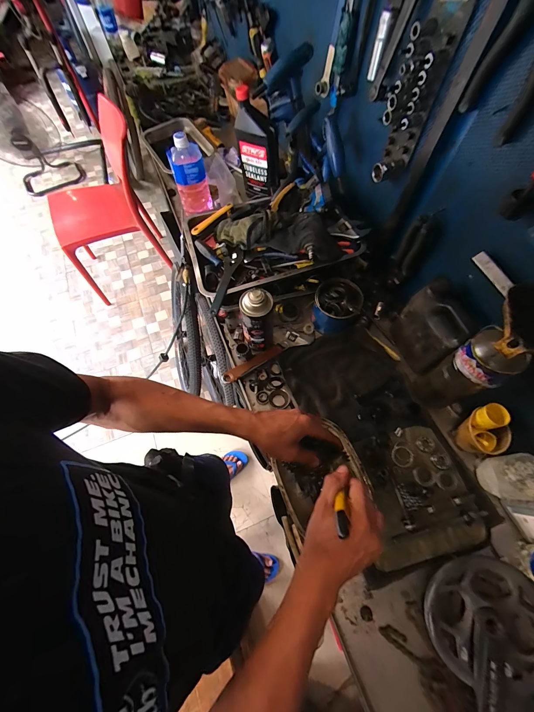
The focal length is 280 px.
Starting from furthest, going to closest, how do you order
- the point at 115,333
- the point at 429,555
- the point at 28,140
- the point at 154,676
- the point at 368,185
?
the point at 28,140 → the point at 115,333 → the point at 368,185 → the point at 429,555 → the point at 154,676

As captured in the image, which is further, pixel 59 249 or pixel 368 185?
pixel 59 249

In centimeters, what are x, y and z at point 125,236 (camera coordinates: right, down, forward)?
(-95.5, -80.5, 190.1)

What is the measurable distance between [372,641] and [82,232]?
180.1 cm

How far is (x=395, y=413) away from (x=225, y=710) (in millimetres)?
496

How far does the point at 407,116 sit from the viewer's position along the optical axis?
45.8cm

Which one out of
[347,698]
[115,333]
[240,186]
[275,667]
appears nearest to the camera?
[275,667]

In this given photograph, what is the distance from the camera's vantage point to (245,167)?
792mm

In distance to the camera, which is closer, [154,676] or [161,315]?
[154,676]

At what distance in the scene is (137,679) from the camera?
0.635 feet

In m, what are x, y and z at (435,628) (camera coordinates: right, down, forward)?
(0.261, 0.424, 0.438)

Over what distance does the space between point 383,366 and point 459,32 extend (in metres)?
0.519

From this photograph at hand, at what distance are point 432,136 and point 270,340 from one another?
0.448 metres

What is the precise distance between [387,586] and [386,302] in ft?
1.837

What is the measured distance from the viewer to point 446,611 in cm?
46.6

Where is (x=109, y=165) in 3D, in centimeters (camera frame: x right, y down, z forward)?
(-121.5, -147.1, 217.8)

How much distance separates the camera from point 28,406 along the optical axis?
0.264 meters

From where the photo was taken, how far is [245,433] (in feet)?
1.291

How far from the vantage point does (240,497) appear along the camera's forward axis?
1.295 metres

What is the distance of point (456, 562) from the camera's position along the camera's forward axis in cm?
45.7

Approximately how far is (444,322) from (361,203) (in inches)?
12.84

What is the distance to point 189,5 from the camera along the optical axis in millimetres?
1194

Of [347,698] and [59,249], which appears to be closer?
[347,698]
